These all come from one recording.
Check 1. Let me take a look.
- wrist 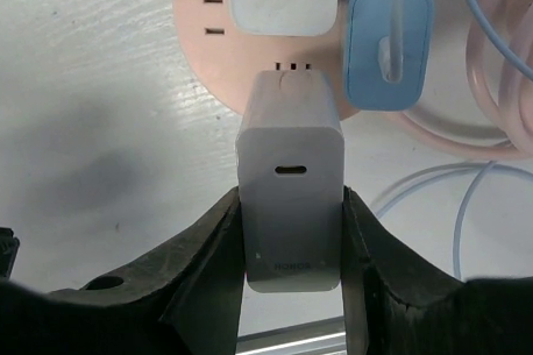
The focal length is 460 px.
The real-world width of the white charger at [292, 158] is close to 0.03 meters.
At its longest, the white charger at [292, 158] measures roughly 0.07 meters.
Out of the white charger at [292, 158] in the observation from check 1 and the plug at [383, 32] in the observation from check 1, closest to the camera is the white charger.
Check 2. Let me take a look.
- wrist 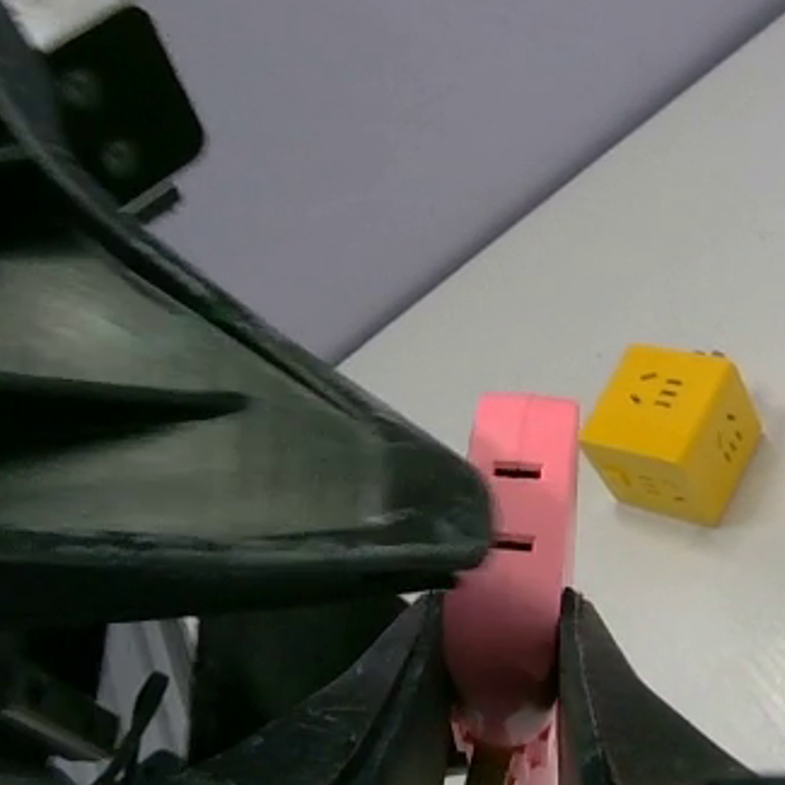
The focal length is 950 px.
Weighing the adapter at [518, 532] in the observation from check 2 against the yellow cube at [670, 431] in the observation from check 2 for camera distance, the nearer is the adapter.
